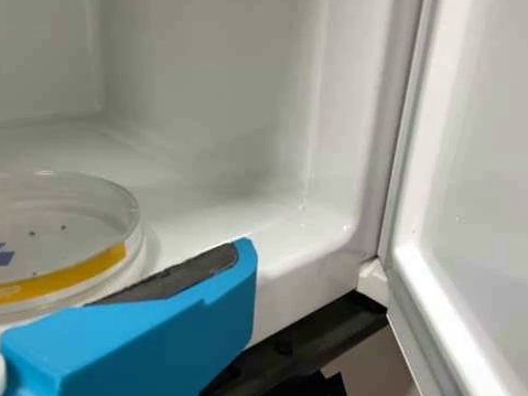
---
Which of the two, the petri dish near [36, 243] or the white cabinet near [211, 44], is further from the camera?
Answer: white cabinet
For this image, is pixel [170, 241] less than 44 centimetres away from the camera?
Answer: yes
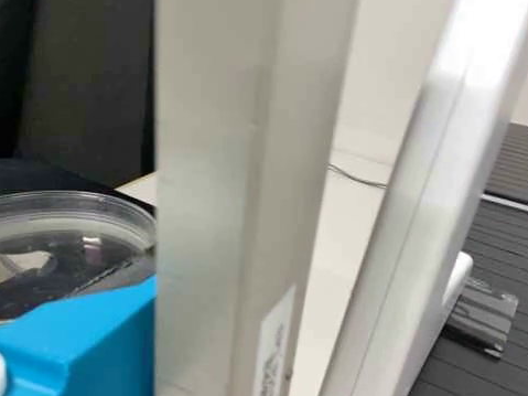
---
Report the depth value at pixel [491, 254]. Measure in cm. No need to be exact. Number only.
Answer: 31
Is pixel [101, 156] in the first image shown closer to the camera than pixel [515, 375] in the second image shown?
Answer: no
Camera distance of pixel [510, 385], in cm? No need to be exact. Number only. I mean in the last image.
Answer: 21
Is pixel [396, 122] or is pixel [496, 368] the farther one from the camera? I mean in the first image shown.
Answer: pixel [396, 122]
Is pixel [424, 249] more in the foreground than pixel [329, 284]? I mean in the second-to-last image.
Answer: yes
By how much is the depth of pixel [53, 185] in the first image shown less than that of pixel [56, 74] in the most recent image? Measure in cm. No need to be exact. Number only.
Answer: 36
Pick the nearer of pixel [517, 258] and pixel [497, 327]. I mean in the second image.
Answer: pixel [497, 327]
